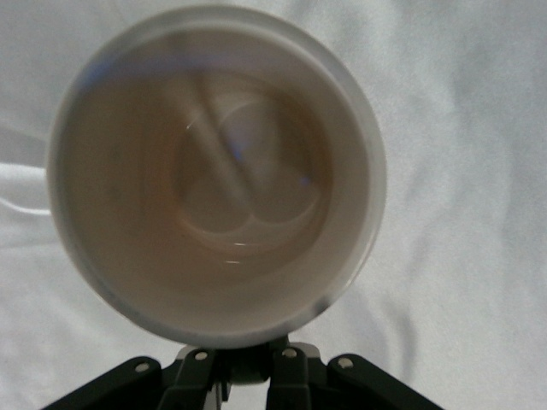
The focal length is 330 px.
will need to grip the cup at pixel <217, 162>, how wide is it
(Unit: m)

0.111 m.

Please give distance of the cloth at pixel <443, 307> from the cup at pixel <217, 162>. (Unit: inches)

6.2 in.

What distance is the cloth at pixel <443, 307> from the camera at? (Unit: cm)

19.9 cm.

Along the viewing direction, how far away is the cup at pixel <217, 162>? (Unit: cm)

16.5 cm.

